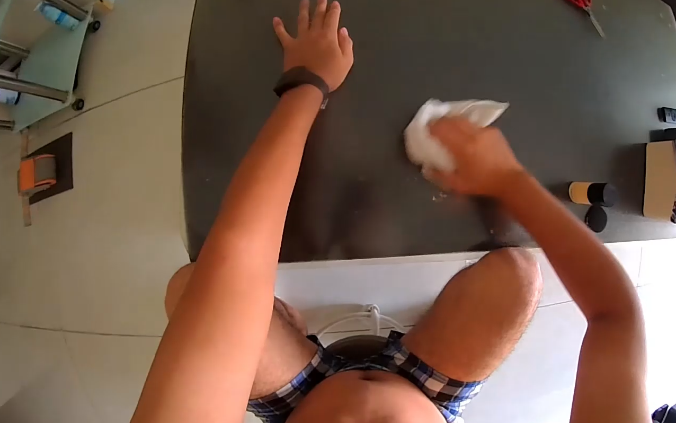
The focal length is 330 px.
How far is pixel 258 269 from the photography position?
283mm

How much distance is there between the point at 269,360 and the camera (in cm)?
45.7

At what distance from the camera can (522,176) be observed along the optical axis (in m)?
0.381

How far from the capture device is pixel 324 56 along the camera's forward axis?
0.429m

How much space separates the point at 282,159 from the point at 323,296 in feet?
2.132

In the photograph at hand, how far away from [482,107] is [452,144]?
10.9 centimetres

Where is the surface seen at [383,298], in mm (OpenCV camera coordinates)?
(119, 234, 850)

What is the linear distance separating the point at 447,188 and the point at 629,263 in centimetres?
105.7

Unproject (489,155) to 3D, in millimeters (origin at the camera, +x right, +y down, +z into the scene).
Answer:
(196, -79, 395)

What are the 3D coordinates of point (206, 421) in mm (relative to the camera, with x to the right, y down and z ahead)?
(-100, 142, 182)

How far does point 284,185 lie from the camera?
1.119ft

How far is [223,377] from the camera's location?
0.212 metres

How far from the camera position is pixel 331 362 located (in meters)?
0.588

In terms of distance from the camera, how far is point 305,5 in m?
0.446

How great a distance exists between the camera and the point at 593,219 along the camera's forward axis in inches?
18.15

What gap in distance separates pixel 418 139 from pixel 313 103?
5.90 inches
